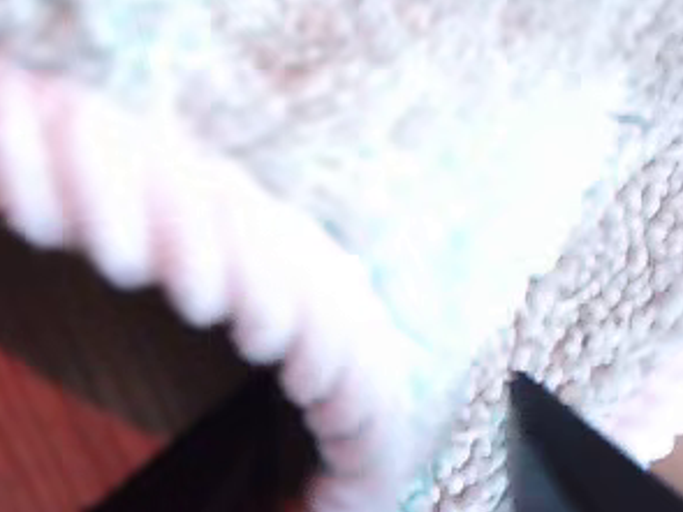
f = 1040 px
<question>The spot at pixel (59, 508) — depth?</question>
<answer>12.9 centimetres.</answer>
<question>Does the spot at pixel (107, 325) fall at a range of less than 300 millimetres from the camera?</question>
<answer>Yes.</answer>
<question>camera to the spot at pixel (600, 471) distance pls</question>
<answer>10.3 centimetres.</answer>
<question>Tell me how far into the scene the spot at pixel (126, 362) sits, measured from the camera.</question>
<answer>13.6 centimetres.</answer>
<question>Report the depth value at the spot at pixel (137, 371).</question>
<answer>13.6 centimetres.</answer>
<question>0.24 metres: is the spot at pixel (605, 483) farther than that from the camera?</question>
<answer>No.</answer>
